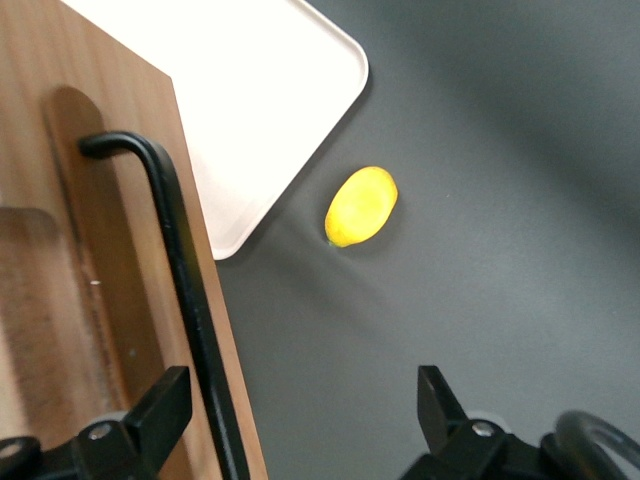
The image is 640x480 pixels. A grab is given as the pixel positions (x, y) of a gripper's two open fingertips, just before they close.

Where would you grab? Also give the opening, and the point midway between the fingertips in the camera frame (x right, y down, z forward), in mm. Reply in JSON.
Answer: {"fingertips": [[327, 191], [393, 226]], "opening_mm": 75, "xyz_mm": [36, -32, 392]}

